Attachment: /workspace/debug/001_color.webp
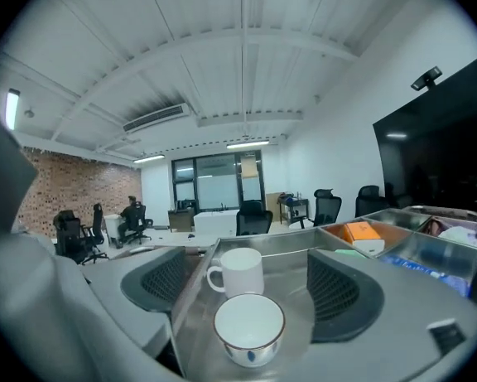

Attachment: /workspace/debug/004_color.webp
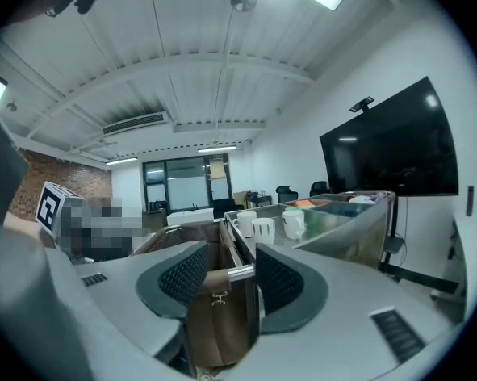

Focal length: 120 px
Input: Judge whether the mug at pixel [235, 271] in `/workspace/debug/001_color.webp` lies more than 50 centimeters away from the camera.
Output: No.
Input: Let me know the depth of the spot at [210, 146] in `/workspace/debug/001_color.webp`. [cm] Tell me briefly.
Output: Looks like 429 centimeters.
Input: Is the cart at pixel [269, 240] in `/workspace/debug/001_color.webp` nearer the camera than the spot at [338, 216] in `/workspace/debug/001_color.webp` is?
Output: Yes.
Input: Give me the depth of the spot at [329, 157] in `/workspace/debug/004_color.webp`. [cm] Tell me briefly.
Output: 119 centimeters.
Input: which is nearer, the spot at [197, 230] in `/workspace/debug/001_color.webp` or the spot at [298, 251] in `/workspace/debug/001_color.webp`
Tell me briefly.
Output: The spot at [298, 251] in `/workspace/debug/001_color.webp`, it seems.
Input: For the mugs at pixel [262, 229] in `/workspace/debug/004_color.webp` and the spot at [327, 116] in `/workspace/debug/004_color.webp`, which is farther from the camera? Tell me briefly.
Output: The spot at [327, 116] in `/workspace/debug/004_color.webp` is farther.
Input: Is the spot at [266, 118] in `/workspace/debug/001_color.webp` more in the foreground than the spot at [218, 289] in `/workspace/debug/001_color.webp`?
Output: No.
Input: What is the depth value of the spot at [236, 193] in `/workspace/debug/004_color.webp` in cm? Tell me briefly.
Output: 444 centimeters or so.
